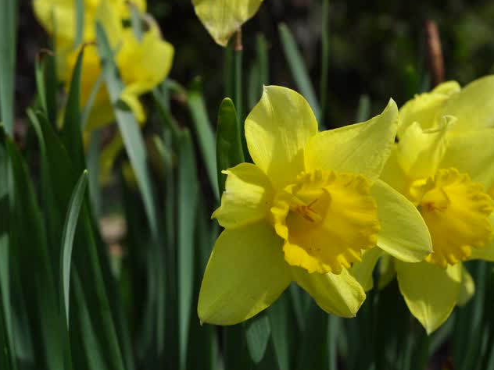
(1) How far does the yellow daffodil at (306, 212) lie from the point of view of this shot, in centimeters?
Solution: The distance between the lens and the yellow daffodil at (306, 212) is 49 centimeters.
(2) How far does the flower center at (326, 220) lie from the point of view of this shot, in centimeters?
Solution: The distance between the lens and the flower center at (326, 220) is 49 centimeters.
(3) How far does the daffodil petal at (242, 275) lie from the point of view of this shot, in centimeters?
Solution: The distance between the lens and the daffodil petal at (242, 275) is 49 centimeters.
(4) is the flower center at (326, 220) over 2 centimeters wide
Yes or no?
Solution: yes
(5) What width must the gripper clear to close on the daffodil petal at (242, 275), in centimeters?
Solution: The width of the daffodil petal at (242, 275) is 3 centimeters.
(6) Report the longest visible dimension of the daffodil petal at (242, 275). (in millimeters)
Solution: The span of the daffodil petal at (242, 275) along its longest direction is 41 millimeters.
